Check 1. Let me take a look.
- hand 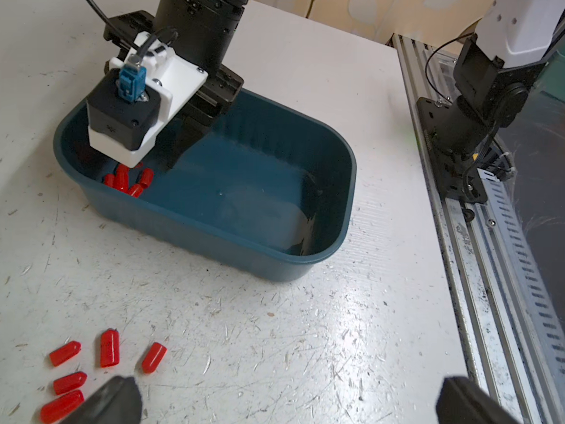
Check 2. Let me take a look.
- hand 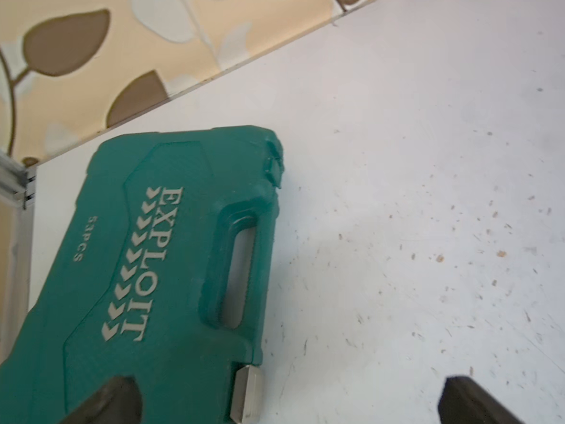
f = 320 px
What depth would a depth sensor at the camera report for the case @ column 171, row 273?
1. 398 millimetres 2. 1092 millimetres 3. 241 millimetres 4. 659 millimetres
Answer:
3
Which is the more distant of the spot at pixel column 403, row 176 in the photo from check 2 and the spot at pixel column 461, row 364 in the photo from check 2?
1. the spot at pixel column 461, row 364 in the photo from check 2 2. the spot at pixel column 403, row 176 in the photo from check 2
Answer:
2
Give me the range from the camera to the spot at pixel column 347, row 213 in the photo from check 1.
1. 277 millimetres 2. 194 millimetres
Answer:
1
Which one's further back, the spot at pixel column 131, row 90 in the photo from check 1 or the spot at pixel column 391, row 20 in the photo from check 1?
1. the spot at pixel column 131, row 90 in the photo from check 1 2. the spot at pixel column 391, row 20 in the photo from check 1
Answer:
2
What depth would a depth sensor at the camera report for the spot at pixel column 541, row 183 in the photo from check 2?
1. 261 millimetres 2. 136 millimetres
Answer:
1
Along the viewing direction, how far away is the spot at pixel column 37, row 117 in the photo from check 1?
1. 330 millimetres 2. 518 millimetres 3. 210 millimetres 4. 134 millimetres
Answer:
1
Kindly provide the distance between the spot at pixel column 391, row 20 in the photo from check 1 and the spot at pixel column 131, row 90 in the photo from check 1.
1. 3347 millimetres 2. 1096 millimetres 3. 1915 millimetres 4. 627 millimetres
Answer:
4
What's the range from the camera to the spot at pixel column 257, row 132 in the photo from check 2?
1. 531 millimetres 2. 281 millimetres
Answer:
2
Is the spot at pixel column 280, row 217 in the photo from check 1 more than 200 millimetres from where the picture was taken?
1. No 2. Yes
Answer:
2
